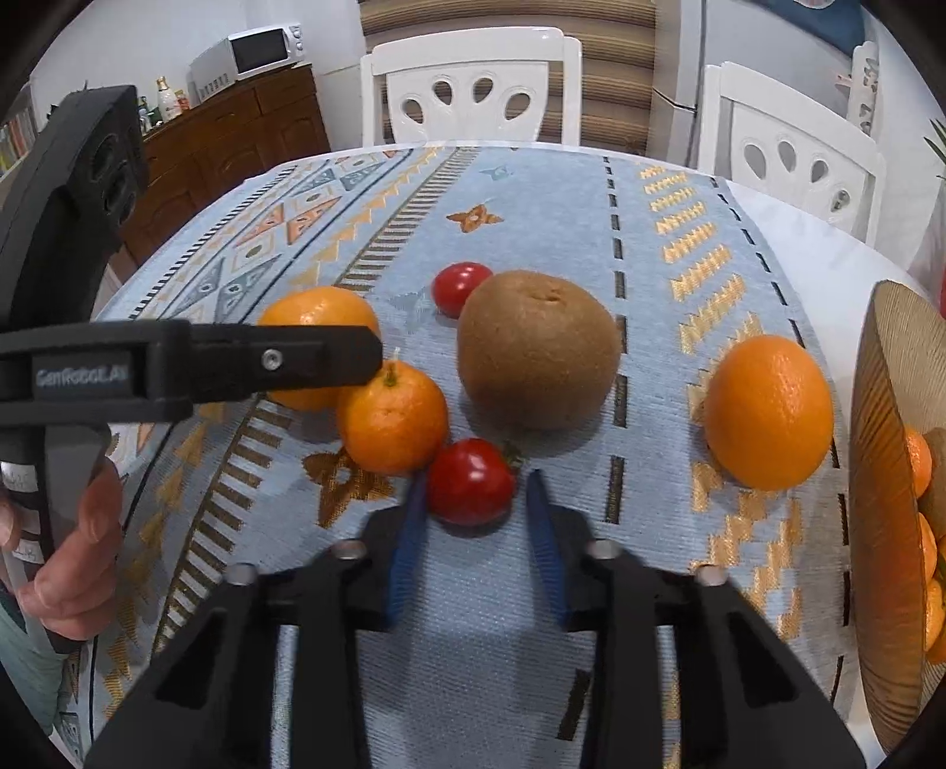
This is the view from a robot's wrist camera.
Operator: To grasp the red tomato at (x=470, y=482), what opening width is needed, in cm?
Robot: 2.8 cm
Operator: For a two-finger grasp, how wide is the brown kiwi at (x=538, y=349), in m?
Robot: 0.055 m
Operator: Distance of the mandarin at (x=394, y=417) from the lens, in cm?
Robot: 11.2 cm
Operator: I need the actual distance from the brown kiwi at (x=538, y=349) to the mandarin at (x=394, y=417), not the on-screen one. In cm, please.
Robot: 4.9 cm
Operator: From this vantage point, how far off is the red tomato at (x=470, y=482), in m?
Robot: 0.107 m
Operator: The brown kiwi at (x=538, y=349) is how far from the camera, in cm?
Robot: 10.5 cm
